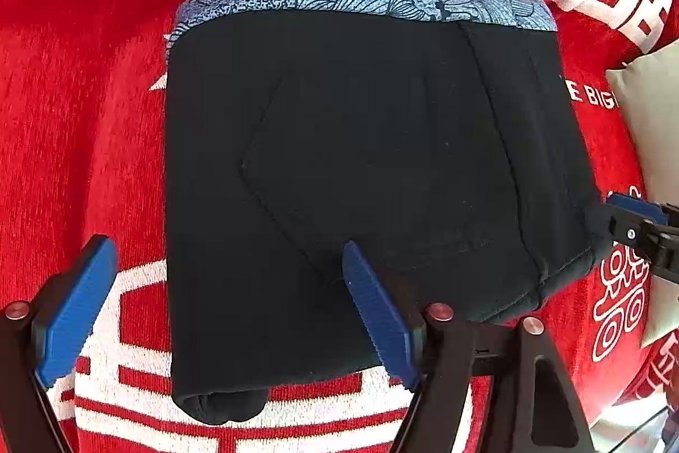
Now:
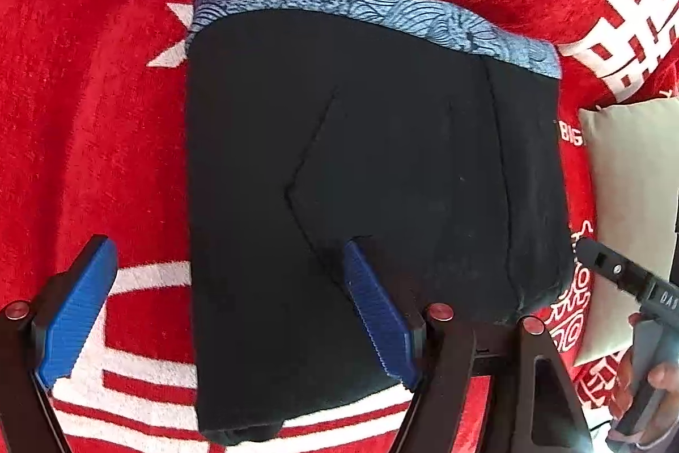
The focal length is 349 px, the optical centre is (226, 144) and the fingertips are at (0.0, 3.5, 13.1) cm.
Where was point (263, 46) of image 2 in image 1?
[222, 47]
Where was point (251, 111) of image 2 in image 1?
[212, 101]
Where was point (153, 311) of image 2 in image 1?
[161, 305]
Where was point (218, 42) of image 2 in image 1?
[185, 55]
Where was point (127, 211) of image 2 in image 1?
[138, 217]
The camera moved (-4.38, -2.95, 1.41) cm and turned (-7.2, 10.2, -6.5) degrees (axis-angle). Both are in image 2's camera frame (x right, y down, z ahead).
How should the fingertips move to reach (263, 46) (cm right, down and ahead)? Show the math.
Match in image 1: (222, 47)
Lens distortion: small
Corrected for the turn = (222, 47) rotated by (7.2, -10.2, 6.5) degrees = (172, -8)
Parallax in x = 172 - 263 = -91 px
Pixels from centre = 172 - 226 = -54 px
Depth = (focal length * move right - pixels from centre * move ahead) / parallax = (349 * (-4.38) - (-54) * 1.41) / (-91) = (-1528.62 - (-76.14)) / (-91) = -1452.48 / (-91) = 16.0 cm
Right of the camera = (x - centre x) * depth / focal length = (263 - 226) * 16.0 / 349 = 1.7 cm
Down from the camera = (y - centre y) * depth / focal length = (46 - 144) * 16.0 / 349 = -4.5 cm
Offset = (right, down, depth) - fingertips = (1.7, -4.5, 16.0) - (0.0, 3.5, 13.1) = (1.7, -8.0, 2.9) cm
Between the fingers? no
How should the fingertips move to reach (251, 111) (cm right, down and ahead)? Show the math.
Match in image 1: (212, 101)
Lens distortion: small
Corrected for the turn = (212, 101) rotated by (7.2, -10.2, 6.5) degrees = (155, 49)
Parallax in x = 155 - 251 = -96 px
Pixels from centre = 155 - 226 = -71 px
Depth = (focal length * move right - pixels from centre * move ahead) / parallax = (349 * (-4.38) - (-71) * 1.41) / (-96) = (-1528.62 - (-100.11)) / (-96) = -1428.51 / (-96) = 14.9 cm
Right of the camera = (x - centre x) * depth / focal length = (251 - 226) * 14.9 / 349 = 1.1 cm
Down from the camera = (y - centre y) * depth / focal length = (111 - 144) * 14.9 / 349 = -1.4 cm
Offset = (right, down, depth) - fingertips = (1.1, -1.4, 14.9) - (0.0, 3.5, 13.1) = (1.1, -4.9, 1.8) cm
Between the fingers? no
